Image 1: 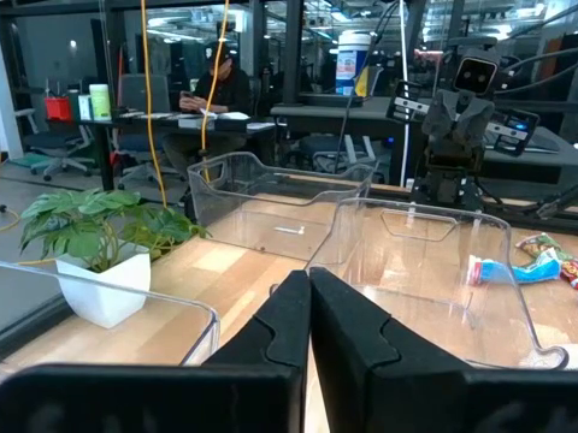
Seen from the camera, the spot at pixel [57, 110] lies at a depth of 8.8 feet.
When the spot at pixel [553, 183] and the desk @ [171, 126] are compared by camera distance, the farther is the desk @ [171, 126].
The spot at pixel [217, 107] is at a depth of 8.8 feet.
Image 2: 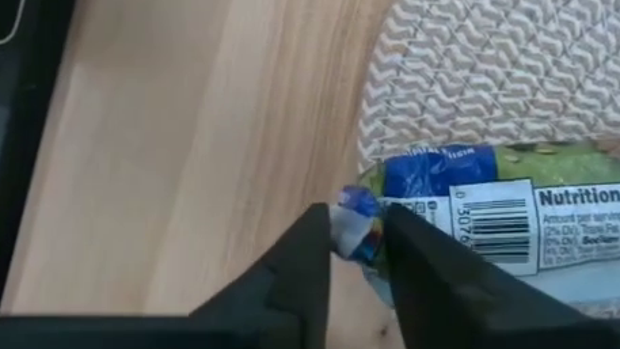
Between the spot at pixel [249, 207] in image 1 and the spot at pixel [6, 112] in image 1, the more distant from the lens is the spot at pixel [6, 112] in image 1.
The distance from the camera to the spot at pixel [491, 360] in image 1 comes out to 1.2 feet.
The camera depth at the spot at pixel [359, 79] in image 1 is 4.6 feet.
